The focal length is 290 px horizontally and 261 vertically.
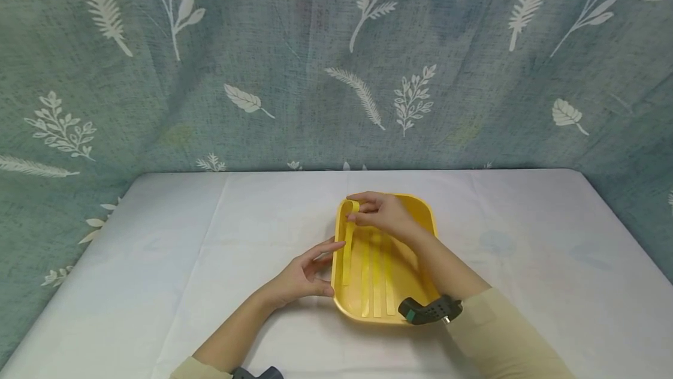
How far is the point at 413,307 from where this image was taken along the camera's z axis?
0.356 meters

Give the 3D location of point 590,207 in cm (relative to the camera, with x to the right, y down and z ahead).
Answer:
(50.7, 3.9, 57.0)

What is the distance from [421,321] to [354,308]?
12.2 cm

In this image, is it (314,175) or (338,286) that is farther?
(314,175)

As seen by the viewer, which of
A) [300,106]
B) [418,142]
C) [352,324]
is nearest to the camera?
[352,324]

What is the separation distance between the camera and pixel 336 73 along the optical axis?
1.645ft

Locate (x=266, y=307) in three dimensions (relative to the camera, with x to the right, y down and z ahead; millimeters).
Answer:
(-98, 184, 404)

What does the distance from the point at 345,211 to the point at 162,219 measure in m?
0.375

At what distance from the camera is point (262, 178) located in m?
0.674

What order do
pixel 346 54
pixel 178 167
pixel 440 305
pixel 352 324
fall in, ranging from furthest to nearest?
pixel 178 167 → pixel 346 54 → pixel 352 324 → pixel 440 305

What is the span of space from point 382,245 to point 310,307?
16.7 cm

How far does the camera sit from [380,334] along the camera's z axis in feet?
1.363

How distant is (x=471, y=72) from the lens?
51.2cm

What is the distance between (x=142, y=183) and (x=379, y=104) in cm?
55.6

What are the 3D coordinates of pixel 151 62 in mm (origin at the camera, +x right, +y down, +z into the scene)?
(-287, -219, 458)

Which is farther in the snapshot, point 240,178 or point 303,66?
point 240,178

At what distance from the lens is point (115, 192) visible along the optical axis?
0.620 metres

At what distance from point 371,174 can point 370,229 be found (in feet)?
0.634

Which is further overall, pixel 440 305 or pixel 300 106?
pixel 300 106

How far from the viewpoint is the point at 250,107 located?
574 mm

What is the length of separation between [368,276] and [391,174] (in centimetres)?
29.3

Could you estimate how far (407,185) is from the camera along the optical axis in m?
0.639

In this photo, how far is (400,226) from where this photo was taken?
0.421m
